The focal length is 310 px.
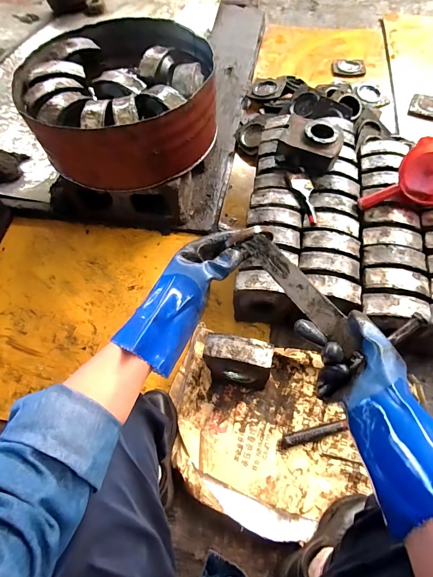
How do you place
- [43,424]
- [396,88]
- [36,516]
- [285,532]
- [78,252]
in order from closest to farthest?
[36,516]
[43,424]
[285,532]
[78,252]
[396,88]

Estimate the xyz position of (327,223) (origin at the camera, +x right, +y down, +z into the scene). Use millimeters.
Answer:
(300, -176, 841)

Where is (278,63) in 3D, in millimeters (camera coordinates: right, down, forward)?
(293, -1054, 1455)

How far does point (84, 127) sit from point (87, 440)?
0.717m

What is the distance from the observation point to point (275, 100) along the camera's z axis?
124.6 cm

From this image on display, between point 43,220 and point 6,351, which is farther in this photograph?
point 43,220

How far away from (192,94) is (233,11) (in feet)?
4.090

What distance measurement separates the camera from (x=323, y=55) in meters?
1.436

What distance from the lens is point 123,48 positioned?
92.9 cm

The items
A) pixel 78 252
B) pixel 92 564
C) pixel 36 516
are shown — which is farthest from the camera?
pixel 78 252

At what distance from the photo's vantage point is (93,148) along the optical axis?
776 millimetres

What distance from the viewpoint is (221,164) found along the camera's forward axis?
1158 mm

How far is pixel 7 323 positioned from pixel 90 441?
2.635 feet

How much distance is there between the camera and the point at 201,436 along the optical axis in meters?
0.740

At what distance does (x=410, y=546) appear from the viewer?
285 millimetres

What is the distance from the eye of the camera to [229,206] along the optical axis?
1.091m

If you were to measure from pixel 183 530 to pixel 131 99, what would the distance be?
3.297 feet

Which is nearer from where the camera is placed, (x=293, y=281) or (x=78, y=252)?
(x=293, y=281)

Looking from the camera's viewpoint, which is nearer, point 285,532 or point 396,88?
point 285,532

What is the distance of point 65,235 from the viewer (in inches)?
42.27

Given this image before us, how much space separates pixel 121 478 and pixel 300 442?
48.6cm

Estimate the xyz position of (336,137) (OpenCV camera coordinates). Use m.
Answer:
(0.342, -0.432, 0.886)

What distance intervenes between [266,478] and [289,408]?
6.48 inches
